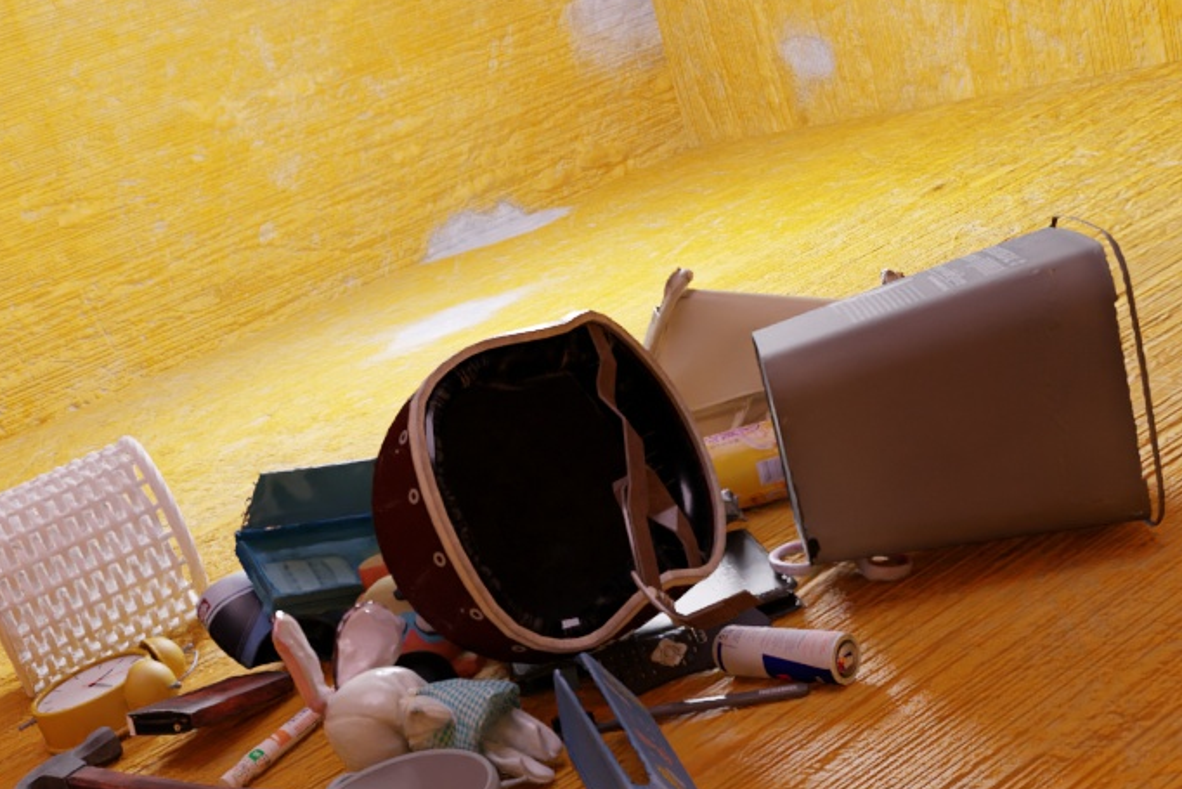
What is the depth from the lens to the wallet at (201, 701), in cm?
124.0
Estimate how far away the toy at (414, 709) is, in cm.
103.8
